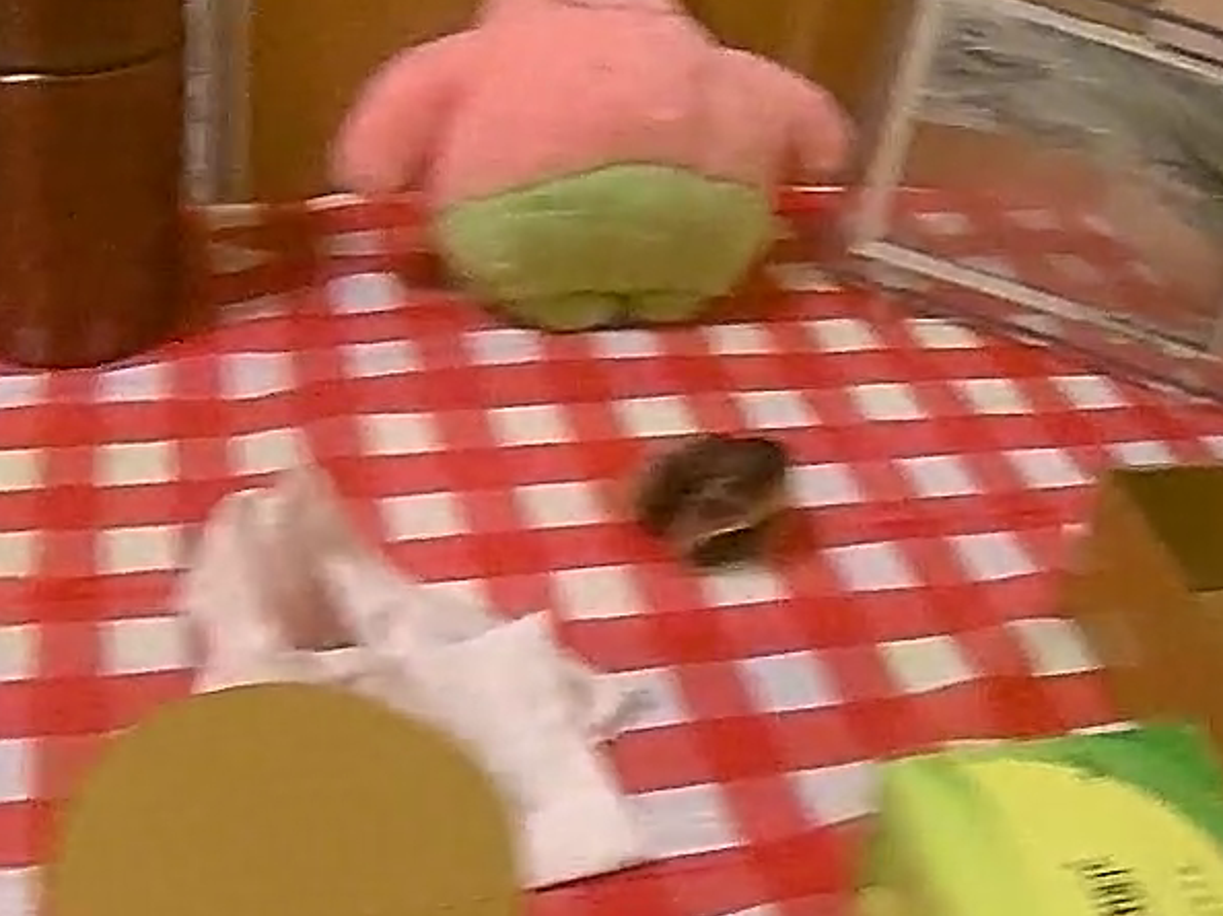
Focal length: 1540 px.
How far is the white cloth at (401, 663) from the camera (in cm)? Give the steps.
Real span: about 15.5 cm
Edges: (200, 543), (627, 799)
Span in the image = sqrt((627 - 200)^2 + (799 - 543)^2) = 498 px
Depth = focal length * real span / span in the image = 1540 * 15.5 / 498 = 47.9 cm
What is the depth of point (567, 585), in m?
0.563
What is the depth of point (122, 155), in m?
0.589
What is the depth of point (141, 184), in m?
0.607
